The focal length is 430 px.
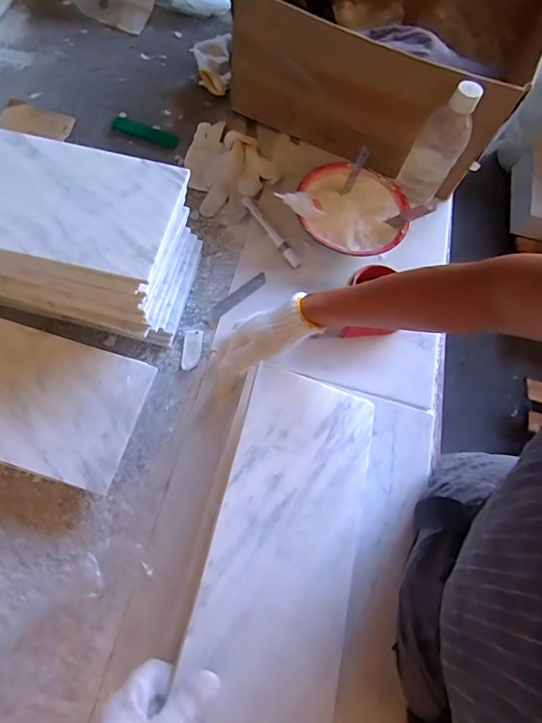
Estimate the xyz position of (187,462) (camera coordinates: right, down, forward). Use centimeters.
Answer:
(-10.5, 12.2, 54.0)

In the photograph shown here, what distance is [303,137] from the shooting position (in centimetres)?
70.4

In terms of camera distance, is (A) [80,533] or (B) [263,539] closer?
(B) [263,539]

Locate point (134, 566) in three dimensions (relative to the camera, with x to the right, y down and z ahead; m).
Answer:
(-0.154, 0.227, 0.495)

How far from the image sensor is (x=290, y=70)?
1.995 feet

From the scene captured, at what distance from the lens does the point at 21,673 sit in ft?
1.502

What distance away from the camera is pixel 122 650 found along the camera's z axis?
0.467 meters

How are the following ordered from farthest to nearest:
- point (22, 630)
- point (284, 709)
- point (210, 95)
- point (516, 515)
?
point (210, 95) → point (22, 630) → point (284, 709) → point (516, 515)

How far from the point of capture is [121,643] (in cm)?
46.9

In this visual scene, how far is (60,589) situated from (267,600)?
0.237 meters

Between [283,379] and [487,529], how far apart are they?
253 mm

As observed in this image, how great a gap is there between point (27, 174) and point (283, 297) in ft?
1.159

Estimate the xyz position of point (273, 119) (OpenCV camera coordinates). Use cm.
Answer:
(0.4, -40.9, 69.4)

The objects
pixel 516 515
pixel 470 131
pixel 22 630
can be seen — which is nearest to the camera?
pixel 516 515

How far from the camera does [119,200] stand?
0.449 metres

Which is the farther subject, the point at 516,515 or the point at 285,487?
the point at 285,487

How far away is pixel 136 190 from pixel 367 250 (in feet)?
1.073

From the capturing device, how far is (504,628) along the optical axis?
244 mm

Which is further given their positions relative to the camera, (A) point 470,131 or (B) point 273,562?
(A) point 470,131

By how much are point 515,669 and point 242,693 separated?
253 mm

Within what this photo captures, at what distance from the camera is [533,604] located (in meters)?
0.227

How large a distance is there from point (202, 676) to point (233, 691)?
32 mm

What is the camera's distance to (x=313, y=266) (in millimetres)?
627
